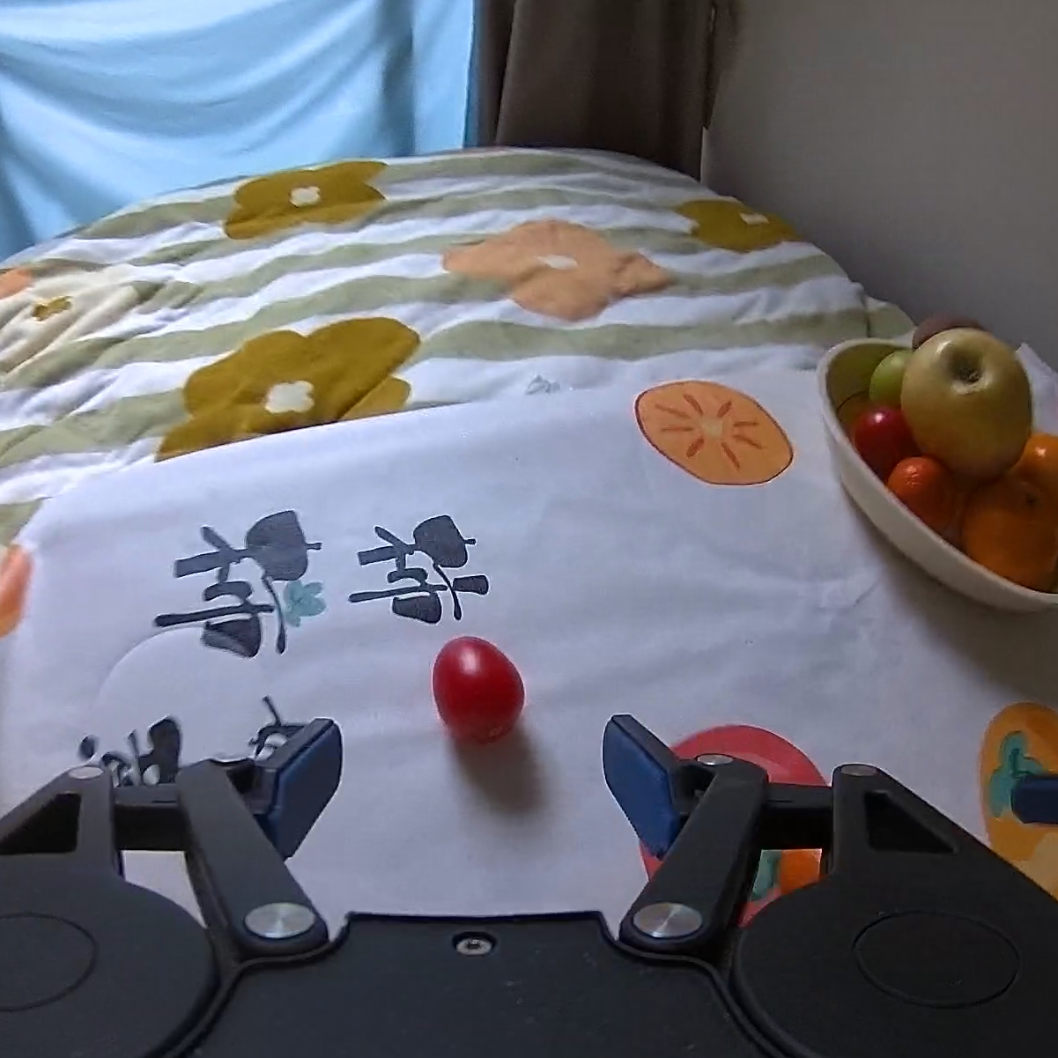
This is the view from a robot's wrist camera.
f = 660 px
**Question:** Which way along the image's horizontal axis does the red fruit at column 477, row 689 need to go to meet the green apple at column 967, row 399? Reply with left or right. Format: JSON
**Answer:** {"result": "right"}

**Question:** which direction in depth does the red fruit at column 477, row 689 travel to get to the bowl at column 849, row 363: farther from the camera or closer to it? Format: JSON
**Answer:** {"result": "farther"}

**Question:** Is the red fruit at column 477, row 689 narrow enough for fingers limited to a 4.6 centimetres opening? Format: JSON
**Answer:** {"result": true}

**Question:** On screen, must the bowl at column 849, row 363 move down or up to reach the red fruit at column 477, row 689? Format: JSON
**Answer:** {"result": "down"}

